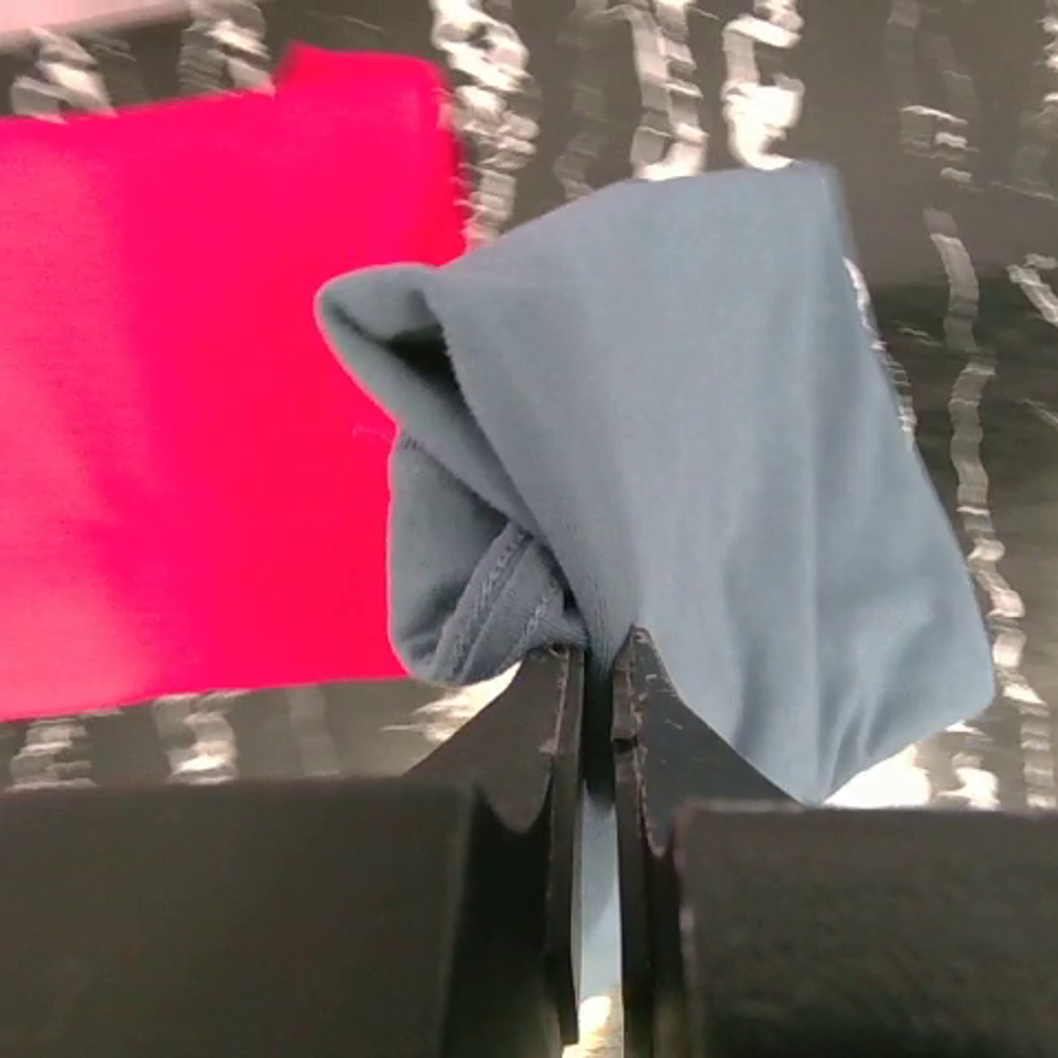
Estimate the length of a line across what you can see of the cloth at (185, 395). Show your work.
True size ≈ 22.4 cm
Edges: (185, 102), (185, 691)
Size in the image = 691 - 102 = 589 px
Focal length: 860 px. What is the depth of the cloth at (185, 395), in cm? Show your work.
Depth = focal length * true size / size in the image = 860 * 22.4 / 589 = 32.7 cm
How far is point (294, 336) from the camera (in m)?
0.32
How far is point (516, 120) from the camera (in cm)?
33.1
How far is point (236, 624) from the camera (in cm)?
32.2
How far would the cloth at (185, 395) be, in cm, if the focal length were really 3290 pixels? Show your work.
Depth = focal length * true size / size in the image = 3290 * 22.4 / 589 = 125.1 cm
